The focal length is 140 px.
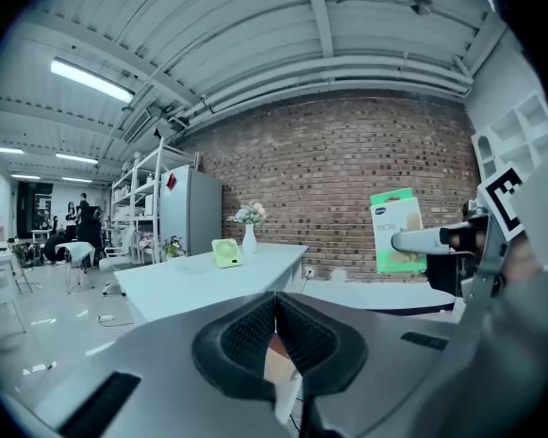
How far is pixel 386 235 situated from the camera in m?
0.176

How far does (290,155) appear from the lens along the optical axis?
149.5 cm

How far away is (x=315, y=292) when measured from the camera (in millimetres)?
1263

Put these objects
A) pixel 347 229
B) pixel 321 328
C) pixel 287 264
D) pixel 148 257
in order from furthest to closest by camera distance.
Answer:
pixel 148 257, pixel 347 229, pixel 287 264, pixel 321 328

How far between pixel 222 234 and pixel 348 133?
75.11 inches

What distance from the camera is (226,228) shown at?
176.6cm

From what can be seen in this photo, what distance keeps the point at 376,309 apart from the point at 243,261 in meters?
1.126

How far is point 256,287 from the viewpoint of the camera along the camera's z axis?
474 millimetres

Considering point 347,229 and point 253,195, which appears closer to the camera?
point 347,229

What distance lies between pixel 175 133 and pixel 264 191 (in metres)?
2.147

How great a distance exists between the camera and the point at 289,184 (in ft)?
4.927

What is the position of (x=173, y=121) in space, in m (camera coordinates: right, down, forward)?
(-1.667, -1.617, 1.790)

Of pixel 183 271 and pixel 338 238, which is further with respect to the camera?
pixel 338 238

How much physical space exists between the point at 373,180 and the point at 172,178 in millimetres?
2044

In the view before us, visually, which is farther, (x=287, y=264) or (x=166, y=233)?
(x=166, y=233)

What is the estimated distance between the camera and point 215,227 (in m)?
1.630

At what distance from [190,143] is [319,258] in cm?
267.3

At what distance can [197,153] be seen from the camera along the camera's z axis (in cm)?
192.7

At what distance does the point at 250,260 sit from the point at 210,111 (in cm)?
207.5

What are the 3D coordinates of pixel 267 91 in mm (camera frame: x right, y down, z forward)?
(-78, -1554, 1392)

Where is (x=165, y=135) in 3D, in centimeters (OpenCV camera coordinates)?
(-204.2, -159.1, 206.7)

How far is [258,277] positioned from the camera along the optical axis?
1.873ft

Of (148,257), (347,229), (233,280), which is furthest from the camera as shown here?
(148,257)
